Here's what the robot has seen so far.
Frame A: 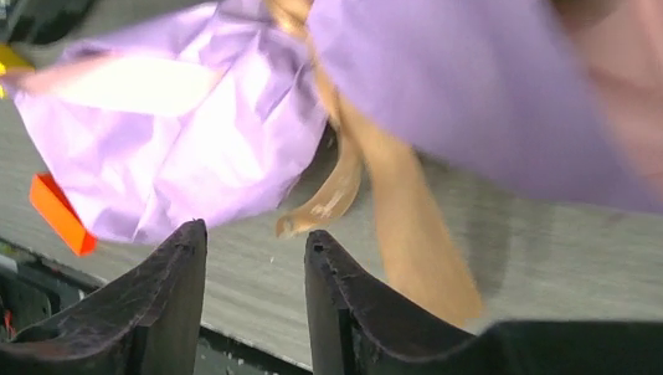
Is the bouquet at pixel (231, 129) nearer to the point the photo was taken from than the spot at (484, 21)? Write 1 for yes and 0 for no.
0
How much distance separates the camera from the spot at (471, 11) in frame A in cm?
around 12.6 centimetres
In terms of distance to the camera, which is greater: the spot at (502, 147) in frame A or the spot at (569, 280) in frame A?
the spot at (569, 280) in frame A
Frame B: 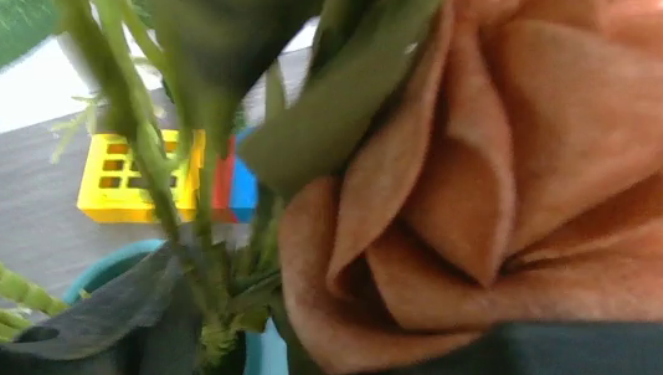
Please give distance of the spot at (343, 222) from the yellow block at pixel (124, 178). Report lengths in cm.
around 35.2 centimetres
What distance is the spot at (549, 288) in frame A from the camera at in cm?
around 23.0 centimetres
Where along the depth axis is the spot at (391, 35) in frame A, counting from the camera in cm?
around 15.9 centimetres
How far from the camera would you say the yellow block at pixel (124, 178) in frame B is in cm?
around 38.6 centimetres
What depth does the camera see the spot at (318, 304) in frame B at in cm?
around 6.8 centimetres
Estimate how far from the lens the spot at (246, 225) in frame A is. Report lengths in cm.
around 31.1 centimetres
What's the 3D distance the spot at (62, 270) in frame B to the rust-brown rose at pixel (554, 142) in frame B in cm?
around 41.0 centimetres
